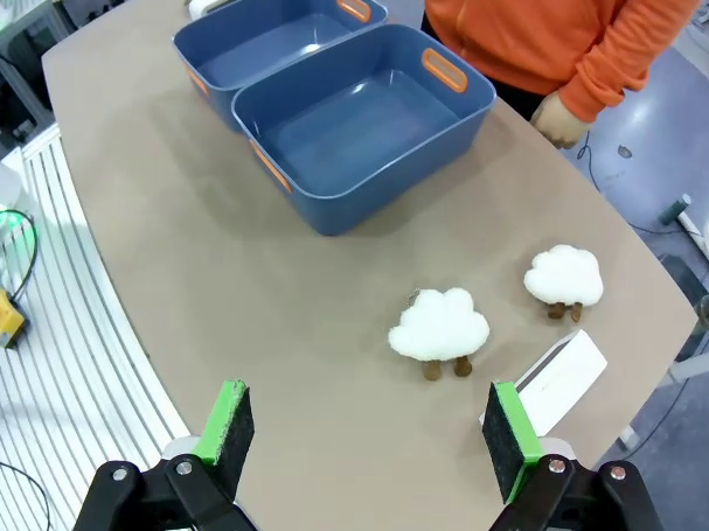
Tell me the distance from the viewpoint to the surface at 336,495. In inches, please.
15.1 in
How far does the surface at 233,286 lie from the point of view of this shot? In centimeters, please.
47.1 cm
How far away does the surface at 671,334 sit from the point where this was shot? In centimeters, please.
45.0 cm
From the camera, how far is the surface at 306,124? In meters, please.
0.557 m
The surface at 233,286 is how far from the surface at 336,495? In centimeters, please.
25.6 cm
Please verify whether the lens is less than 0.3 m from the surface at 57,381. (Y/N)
N
